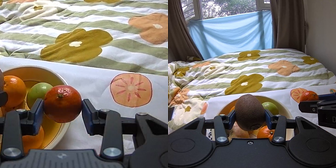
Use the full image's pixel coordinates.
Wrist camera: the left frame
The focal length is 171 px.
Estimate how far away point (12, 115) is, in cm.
9.3
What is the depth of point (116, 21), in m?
0.794
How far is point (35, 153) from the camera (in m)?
0.057
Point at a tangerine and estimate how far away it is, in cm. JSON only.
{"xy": [63, 103], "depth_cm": 12.9}
